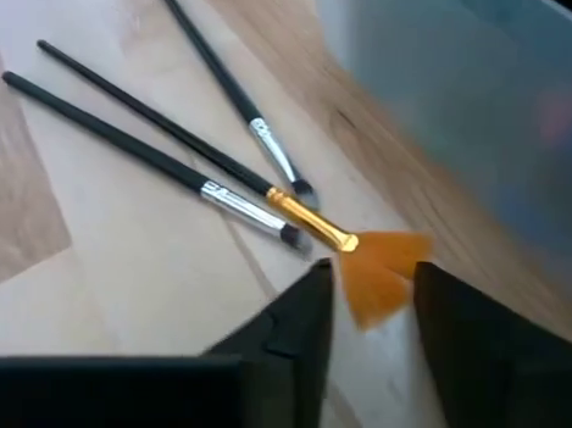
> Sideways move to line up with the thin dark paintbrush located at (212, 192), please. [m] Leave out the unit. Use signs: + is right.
-0.050
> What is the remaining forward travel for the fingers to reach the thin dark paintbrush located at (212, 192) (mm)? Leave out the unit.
22
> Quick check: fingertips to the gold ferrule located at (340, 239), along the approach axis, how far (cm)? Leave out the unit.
0.9
